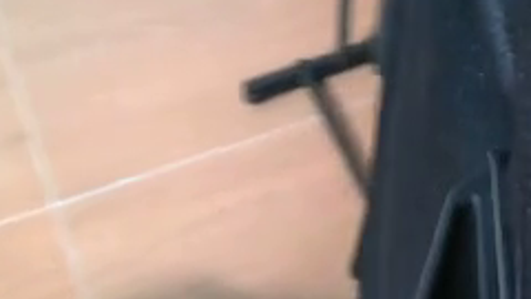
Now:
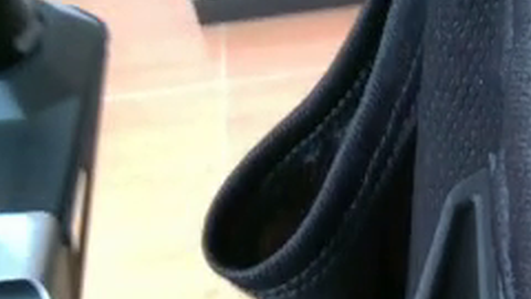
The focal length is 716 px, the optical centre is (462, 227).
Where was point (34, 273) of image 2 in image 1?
out of view
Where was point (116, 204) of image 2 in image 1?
out of view
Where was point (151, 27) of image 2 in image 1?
out of view
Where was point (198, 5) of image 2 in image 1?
out of view
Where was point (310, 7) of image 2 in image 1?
out of view
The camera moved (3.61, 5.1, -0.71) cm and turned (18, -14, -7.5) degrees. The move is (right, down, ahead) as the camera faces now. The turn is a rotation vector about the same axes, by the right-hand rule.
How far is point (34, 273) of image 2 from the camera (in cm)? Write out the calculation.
Match in image 1: out of view, so can't triangulate
Estimated depth ≈ 39.0 cm
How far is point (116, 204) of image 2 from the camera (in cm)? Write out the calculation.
Match in image 1: out of view, so can't triangulate
Estimated depth ≈ 150.5 cm
